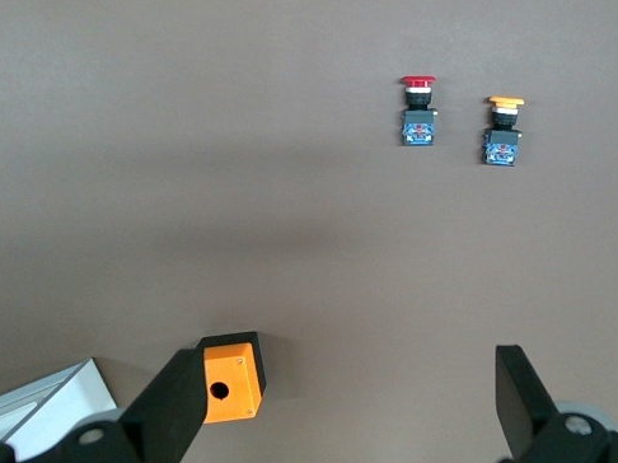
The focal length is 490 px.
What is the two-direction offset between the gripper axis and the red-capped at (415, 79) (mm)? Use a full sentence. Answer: To line the gripper up with the red-capped at (415, 79) in its own frame, it should move 50mm to the right and 122mm up.
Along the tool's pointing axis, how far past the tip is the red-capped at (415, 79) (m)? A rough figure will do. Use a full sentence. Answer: Projected onto the approach axis, the distance from the fingertips to the red-capped at (415, 79) comes to 0.40m.
